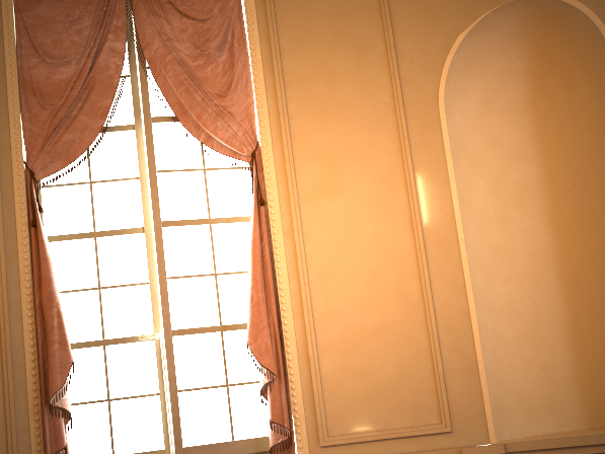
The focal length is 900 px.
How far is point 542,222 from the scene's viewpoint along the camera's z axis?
4.97 meters

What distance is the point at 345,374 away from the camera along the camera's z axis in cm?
479

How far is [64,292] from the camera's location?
5066 mm

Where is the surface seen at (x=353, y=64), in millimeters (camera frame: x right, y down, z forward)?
(285, -913, 5071)

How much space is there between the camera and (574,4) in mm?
4565

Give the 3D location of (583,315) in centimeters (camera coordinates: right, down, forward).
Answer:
(151, 48, 483)

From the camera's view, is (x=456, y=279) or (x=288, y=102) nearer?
(x=456, y=279)

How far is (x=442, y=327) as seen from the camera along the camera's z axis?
4.69 metres

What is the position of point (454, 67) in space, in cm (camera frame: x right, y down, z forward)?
(83, -87, 493)

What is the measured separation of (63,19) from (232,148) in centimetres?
121

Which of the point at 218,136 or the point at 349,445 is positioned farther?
the point at 218,136

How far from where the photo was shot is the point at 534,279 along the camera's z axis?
4.92 metres

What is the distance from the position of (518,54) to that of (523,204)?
0.84 meters

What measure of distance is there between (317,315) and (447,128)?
4.03 feet

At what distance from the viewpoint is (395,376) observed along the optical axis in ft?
15.5

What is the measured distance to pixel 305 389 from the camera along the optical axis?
481cm

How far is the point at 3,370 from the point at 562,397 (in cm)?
295

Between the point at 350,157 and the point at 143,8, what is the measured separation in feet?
4.93

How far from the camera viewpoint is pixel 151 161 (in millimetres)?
5149

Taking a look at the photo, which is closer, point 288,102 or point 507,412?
point 507,412

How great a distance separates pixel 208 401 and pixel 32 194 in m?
1.49
